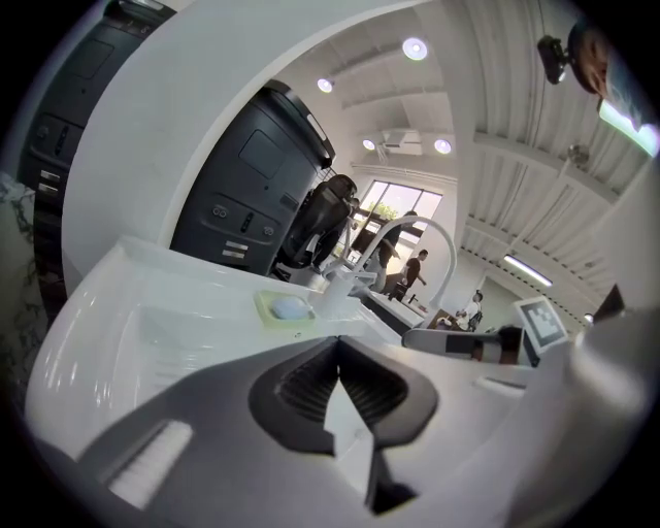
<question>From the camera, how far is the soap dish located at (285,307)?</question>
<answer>30 centimeters.</answer>
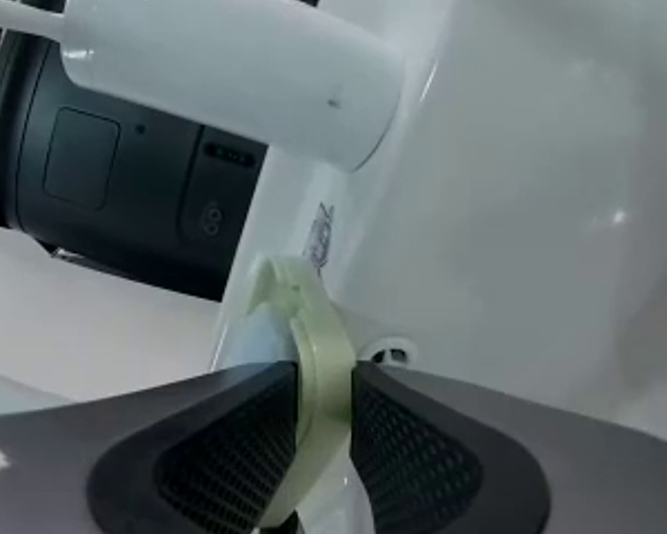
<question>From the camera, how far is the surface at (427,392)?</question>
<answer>9 centimeters.</answer>
